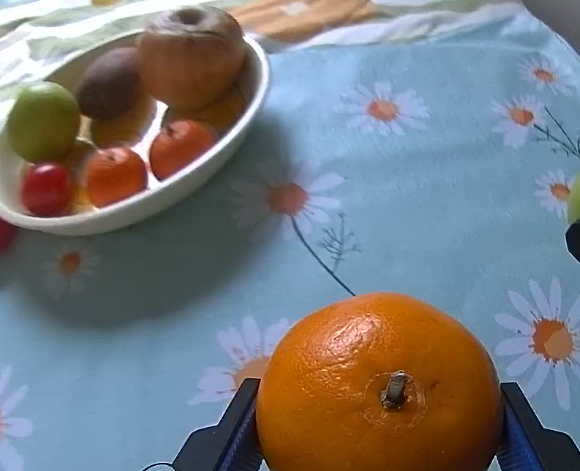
Question: In terms of distance to the camera, which is greater: the spot at pixel (115, 142) or the spot at pixel (169, 451)?
A: the spot at pixel (169, 451) B: the spot at pixel (115, 142)
Answer: B

Question: Depth to the spot at pixel (539, 212), please.
A: 37.8 centimetres B: 62.7 centimetres C: 22.8 centimetres D: 103.9 centimetres
Answer: C

Question: From where this photo was taken, how far away is the spot at pixel (12, 180)?
A: 26.3 centimetres B: 12.4 centimetres
Answer: A

Question: The spot at pixel (414, 393) vs the spot at pixel (508, 85): is the first one farther from the camera?
A: No B: Yes
Answer: A

Question: How much distance separates the camera from the spot at pixel (570, 57)?
A: 31.5 centimetres B: 3.6 centimetres C: 7.4 centimetres D: 15.3 centimetres
Answer: A

Question: Could you work out the distance between the spot at pixel (169, 451) and the spot at pixel (12, 180)?
A: 12.0 centimetres B: 20.9 centimetres C: 6.9 centimetres
Answer: B

